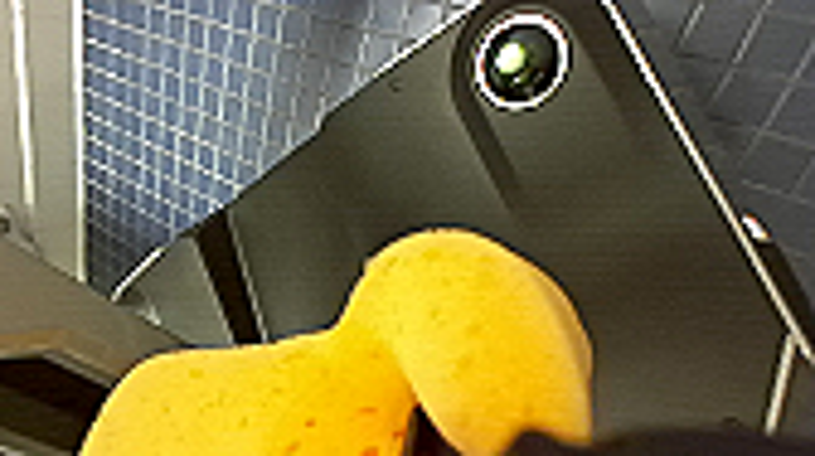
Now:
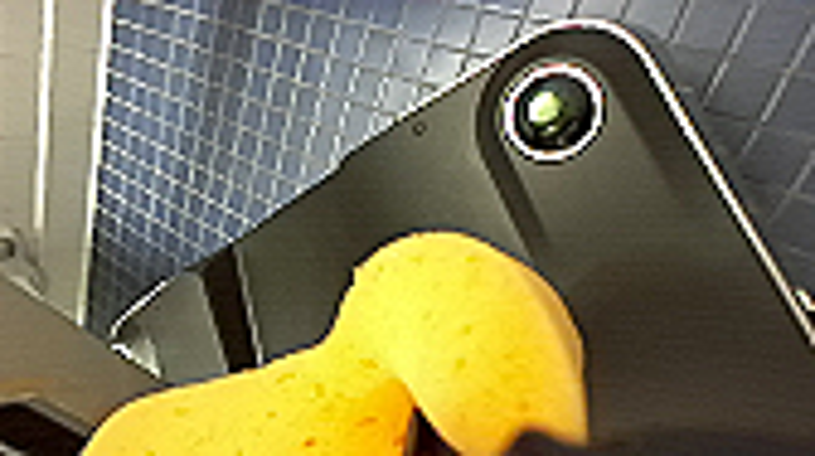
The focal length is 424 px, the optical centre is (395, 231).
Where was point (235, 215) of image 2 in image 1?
[225, 182]
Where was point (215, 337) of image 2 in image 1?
[216, 302]
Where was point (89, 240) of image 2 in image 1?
[81, 214]
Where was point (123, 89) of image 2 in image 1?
[100, 58]
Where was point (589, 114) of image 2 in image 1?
[555, 61]
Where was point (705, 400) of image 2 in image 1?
[662, 324]
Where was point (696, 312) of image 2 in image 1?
[654, 247]
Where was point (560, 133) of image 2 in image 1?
[527, 83]
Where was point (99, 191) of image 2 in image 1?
[85, 163]
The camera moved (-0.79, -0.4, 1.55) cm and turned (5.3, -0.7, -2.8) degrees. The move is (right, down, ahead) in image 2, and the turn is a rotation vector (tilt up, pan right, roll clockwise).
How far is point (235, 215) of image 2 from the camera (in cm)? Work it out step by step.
In image 1: (225, 182)
Lens distortion: small
Without the rotation = (225, 182) rotated by (-5.3, 0.7, 2.8) degrees = (234, 214)
Shift in x = 234 - 235 = -1 px, too small to triangulate
Estimated depth: about 78.8 cm
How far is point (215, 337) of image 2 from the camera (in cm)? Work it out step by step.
In image 1: (216, 302)
Lens distortion: small
Without the rotation = (216, 302) rotated by (-5.3, 0.7, 2.8) degrees = (214, 334)
Shift in y = 334 - 337 = -3 px, too small to triangulate
Estimated depth: about 42.4 cm
